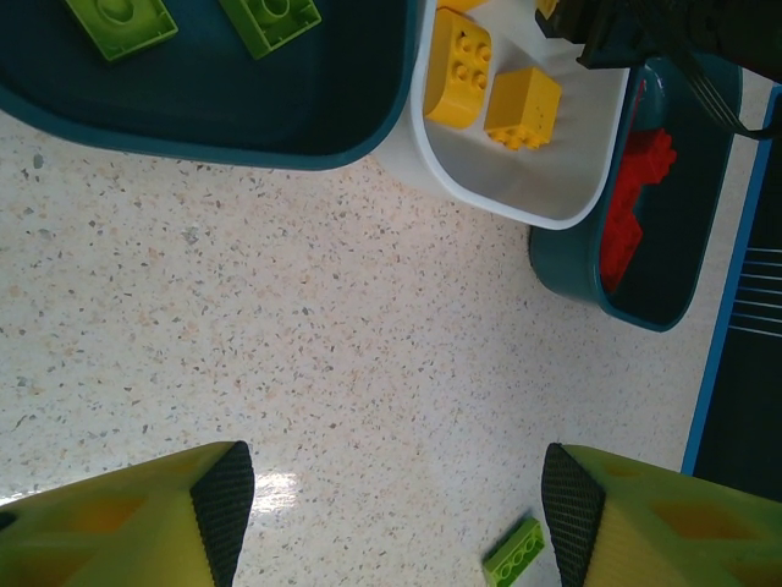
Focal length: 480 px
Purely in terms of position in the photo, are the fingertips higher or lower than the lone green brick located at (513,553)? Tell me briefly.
The fingertips are higher in the photo.
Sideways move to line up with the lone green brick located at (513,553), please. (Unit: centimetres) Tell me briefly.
Should be 9.9 centimeters right.
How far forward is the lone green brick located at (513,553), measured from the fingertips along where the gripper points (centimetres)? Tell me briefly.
18.9 centimeters in the pointing direction.
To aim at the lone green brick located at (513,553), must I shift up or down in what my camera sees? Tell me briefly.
The answer is down.
